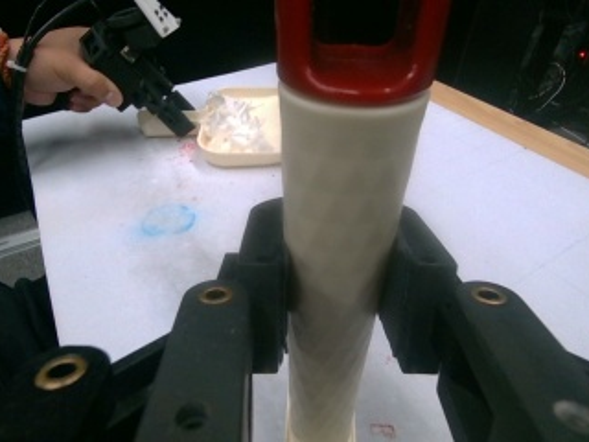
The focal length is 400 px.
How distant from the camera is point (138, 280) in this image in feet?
1.022

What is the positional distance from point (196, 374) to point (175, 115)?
1.435 ft

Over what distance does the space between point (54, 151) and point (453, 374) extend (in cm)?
50.1

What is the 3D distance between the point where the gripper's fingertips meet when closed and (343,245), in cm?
3.4

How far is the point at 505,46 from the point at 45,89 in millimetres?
1497

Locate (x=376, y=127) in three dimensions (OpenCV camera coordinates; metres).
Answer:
(0.013, -0.015, 0.064)

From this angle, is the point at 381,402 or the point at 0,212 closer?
the point at 381,402

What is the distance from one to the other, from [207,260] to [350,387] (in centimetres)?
22.9

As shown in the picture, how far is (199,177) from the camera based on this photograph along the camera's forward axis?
416 mm

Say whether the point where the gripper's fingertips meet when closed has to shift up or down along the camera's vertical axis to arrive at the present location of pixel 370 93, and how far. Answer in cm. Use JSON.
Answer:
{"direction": "up", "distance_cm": 2.6}

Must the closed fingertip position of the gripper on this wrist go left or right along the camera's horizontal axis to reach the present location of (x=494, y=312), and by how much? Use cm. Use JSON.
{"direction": "right", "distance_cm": 2.4}

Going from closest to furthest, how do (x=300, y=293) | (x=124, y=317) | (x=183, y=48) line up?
1. (x=300, y=293)
2. (x=124, y=317)
3. (x=183, y=48)

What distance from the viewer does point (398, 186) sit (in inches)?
2.95

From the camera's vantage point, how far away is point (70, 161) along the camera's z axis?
0.441 m

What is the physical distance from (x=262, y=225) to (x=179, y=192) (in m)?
0.326

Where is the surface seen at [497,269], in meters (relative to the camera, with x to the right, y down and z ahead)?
(0.163, 0.039, 0.318)

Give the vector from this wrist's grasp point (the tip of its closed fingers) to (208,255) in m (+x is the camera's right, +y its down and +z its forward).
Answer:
(-0.080, 0.022, 0.220)

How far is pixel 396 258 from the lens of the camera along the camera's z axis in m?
0.084

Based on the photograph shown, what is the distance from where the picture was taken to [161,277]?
1.032ft

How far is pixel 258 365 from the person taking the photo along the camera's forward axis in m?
0.082

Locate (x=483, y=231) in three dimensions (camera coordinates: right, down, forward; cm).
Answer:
(16.7, 0.9, 35.2)

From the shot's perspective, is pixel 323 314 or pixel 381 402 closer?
pixel 323 314

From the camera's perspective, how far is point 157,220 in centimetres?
36.6

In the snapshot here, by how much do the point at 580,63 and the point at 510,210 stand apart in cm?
180.4

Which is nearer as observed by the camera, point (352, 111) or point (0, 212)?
point (352, 111)

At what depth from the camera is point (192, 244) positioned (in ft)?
1.124

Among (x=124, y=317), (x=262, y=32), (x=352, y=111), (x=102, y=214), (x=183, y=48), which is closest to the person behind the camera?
(x=352, y=111)
